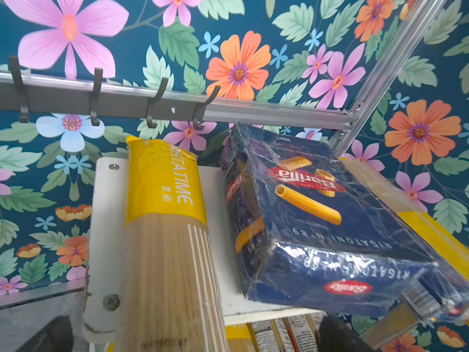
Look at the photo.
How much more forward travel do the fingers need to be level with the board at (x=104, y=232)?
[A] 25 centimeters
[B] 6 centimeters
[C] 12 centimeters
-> C
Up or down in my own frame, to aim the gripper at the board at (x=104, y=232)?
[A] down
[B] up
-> A
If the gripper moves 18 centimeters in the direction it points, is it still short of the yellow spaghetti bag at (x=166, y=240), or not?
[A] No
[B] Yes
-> A
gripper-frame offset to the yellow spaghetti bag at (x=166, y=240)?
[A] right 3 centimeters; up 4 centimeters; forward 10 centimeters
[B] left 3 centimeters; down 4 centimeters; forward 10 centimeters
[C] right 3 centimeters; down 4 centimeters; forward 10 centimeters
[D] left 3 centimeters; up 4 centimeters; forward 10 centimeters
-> B
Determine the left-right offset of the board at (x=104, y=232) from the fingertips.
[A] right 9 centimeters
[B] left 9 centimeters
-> B
